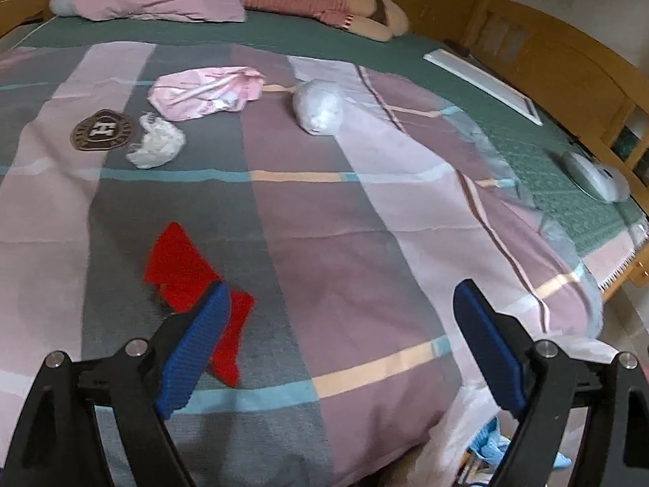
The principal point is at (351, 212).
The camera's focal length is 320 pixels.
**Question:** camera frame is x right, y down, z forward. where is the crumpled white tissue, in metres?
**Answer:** (-0.179, -0.056, 0.270)

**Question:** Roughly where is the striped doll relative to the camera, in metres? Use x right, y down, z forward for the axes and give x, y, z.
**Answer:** (-0.061, -0.682, 0.948)

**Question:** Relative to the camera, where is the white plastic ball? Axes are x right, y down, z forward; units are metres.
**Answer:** (-0.025, -0.112, 0.380)

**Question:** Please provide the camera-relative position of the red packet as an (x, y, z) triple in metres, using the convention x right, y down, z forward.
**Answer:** (-0.093, 0.039, 0.168)

